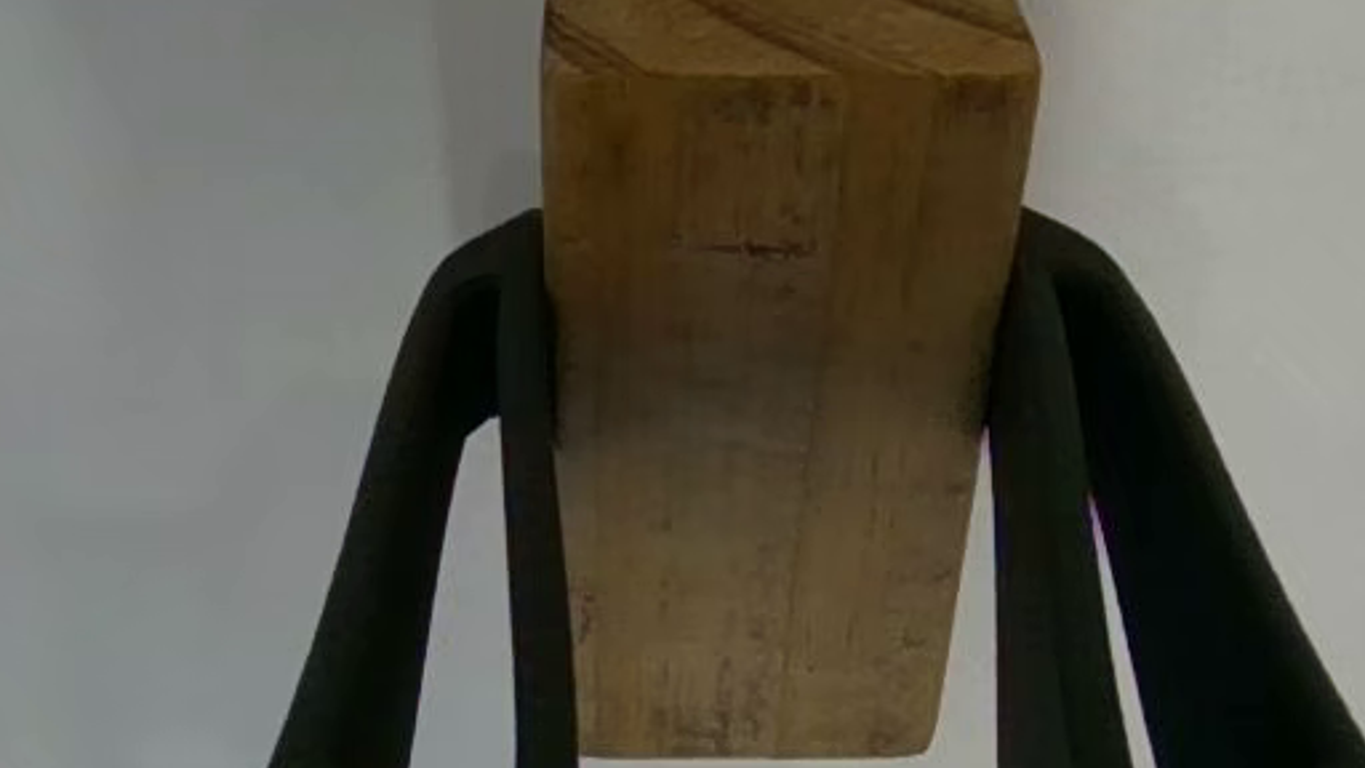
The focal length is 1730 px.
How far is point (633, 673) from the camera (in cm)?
13.9
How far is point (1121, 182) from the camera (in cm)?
16.0
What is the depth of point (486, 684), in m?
0.188
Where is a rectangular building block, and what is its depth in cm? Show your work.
Location: (782, 401)
Edges: (553, 301), (1001, 301)
Size in pixels = 1001 - 553 = 448 px
True size ≈ 3.1 cm
Depth = focal length * true size / size in pixels = 1730 * 3.1 / 448 = 12.0 cm
